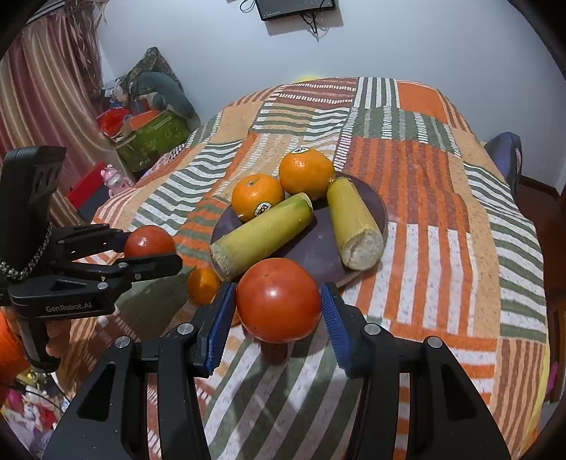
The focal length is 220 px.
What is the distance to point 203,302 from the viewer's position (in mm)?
194

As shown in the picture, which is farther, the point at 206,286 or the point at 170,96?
the point at 170,96

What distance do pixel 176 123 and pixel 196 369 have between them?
67.46 inches

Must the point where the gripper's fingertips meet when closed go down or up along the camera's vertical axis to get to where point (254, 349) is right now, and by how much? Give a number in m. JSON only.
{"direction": "down", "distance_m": 0.058}

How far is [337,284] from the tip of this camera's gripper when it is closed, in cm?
5.5

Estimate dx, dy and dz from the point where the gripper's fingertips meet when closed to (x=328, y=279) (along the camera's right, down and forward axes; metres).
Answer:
(0.041, 0.000, 0.045)

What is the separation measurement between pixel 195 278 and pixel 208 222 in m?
0.108

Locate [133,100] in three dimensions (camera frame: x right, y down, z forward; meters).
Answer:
(-1.066, -0.999, 1.129)

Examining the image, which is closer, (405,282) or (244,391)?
(244,391)

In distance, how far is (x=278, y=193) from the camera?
241 millimetres

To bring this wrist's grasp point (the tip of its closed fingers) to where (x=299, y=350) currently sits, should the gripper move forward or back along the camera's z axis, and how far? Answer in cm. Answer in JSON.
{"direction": "forward", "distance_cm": 2.2}

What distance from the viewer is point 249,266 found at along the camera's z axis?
0.193 metres

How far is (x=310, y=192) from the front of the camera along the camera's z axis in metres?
0.235

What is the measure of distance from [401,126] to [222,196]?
12.88 inches

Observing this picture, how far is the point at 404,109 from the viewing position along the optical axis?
33.2 cm

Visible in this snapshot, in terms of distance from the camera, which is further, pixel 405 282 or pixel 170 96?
pixel 170 96

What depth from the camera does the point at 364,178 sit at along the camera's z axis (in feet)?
0.900

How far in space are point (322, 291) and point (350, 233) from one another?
0.192ft

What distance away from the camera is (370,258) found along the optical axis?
15.6cm

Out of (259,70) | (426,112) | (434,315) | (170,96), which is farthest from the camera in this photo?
(170,96)

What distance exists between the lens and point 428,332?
126 millimetres

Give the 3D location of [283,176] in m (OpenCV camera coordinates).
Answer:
(0.008, -0.067, 0.241)

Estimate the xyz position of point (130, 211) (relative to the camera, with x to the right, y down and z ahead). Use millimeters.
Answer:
(-272, -44, 341)

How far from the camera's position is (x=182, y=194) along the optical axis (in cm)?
37.9

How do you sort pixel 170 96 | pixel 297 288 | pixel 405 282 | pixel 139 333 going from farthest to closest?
1. pixel 170 96
2. pixel 139 333
3. pixel 405 282
4. pixel 297 288

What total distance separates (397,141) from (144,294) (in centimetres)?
43.1

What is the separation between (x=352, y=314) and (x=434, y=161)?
30.1 centimetres
